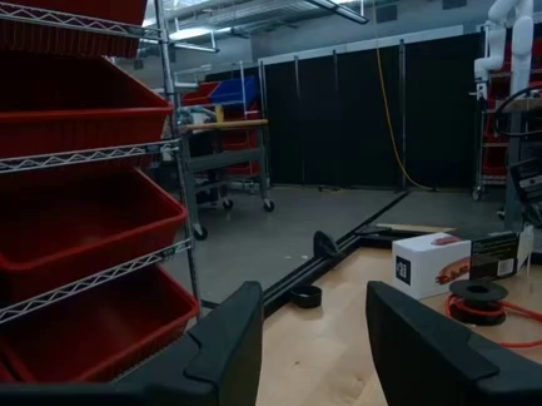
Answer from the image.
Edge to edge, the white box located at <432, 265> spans 10.6 cm.
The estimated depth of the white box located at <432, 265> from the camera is 55.7 cm.
